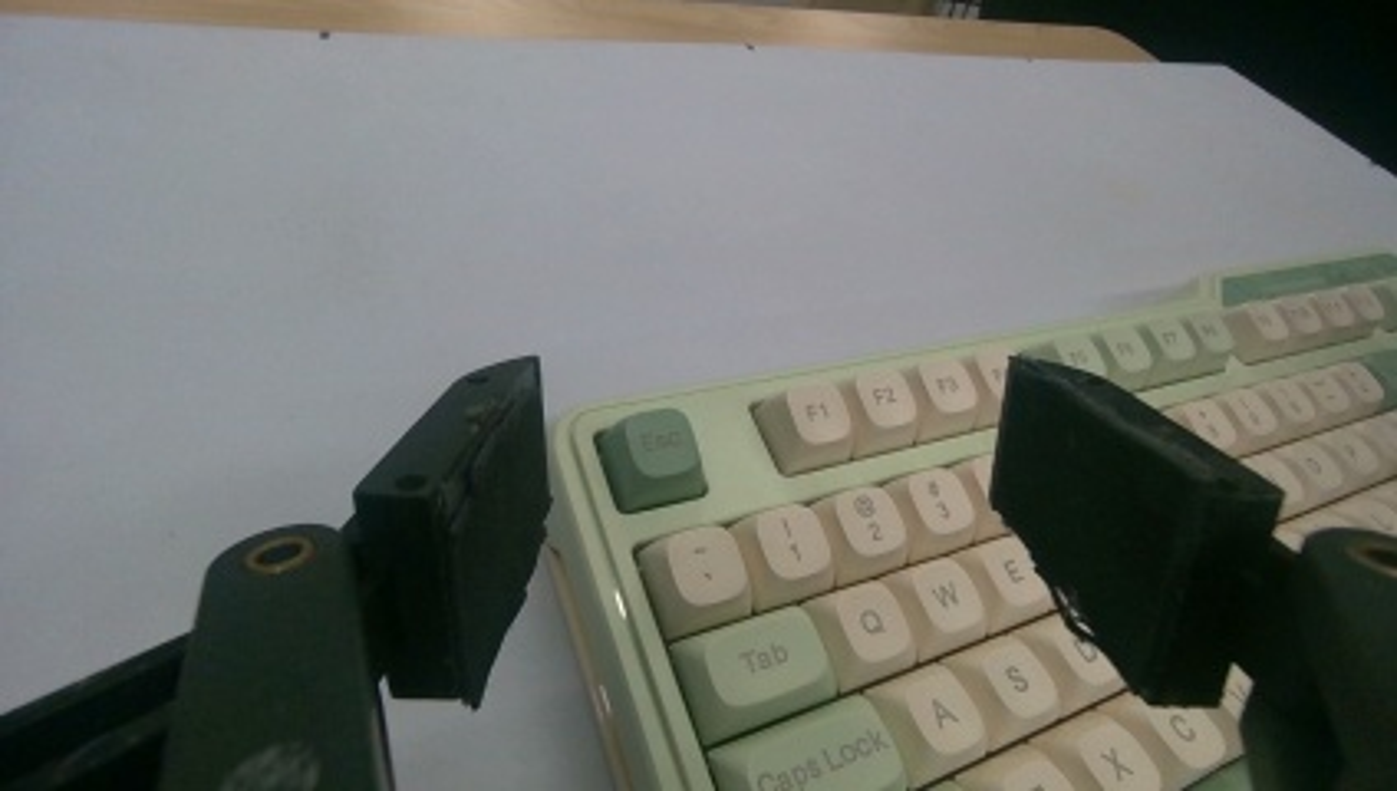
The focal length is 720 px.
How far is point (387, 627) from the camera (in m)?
0.070
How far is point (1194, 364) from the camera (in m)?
0.208
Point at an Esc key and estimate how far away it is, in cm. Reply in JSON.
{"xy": [650, 459], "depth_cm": 14.0}
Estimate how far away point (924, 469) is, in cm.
15.8
